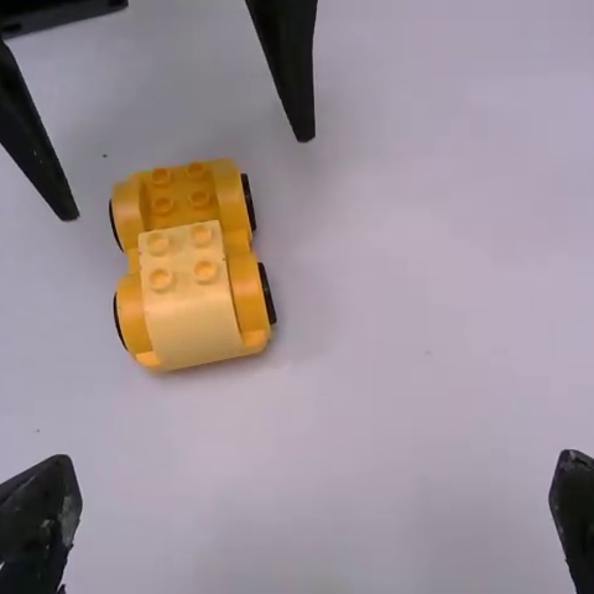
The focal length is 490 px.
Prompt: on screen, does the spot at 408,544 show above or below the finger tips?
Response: Below

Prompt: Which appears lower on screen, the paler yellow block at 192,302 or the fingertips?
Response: The fingertips

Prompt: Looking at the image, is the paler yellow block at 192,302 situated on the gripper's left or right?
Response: Left

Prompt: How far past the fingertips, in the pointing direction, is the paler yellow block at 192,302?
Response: 87 millimetres

